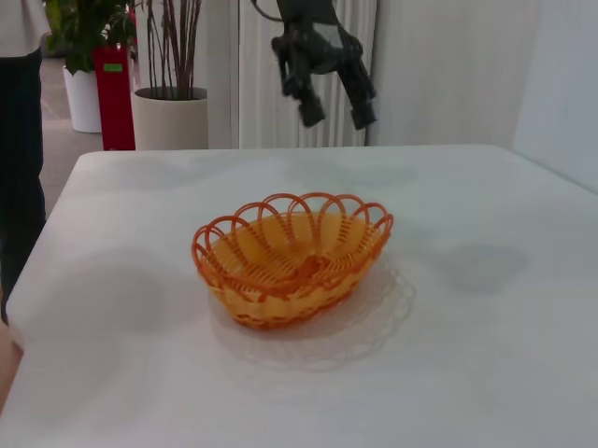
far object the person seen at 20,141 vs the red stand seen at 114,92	the red stand
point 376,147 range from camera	2.7 feet
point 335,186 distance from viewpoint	2.1 feet
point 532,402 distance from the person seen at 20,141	4.1 feet
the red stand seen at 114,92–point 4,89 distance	7.6 feet
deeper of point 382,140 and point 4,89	point 382,140
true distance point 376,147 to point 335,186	0.6 feet
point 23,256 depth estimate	4.6 feet
